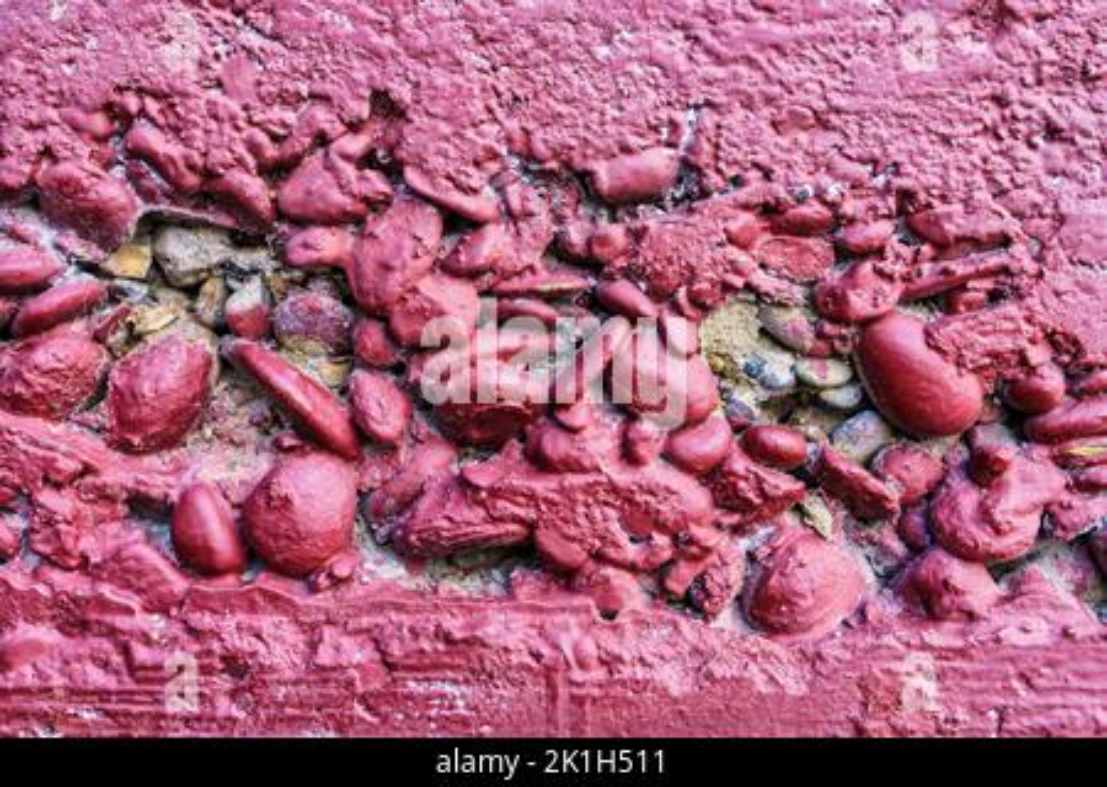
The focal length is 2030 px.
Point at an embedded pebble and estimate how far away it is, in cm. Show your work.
Location: (916, 379)
Endpoints: (864, 328), (968, 426)
Size in pixels = sqrt((968 - 864)**2 + (426 - 328)**2) = 143 px
True size ~ 3.5 cm
Distance from the camera = focal length * true size / size in pixels = 2030 * 3.5 / 143 = 49.7 cm
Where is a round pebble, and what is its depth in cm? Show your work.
Location: (862, 436)
Endpoints: (835, 446), (889, 426)
Size in pixels = sqrt((889 - 835)**2 + (446 - 426)**2) = 58 px
True size ~ 1.5 cm
Distance from the camera = focal length * true size / size in pixels = 2030 * 1.5 / 58 = 52.5 cm
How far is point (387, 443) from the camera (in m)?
0.505
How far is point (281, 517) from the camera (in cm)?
49.9
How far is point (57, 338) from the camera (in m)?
0.504
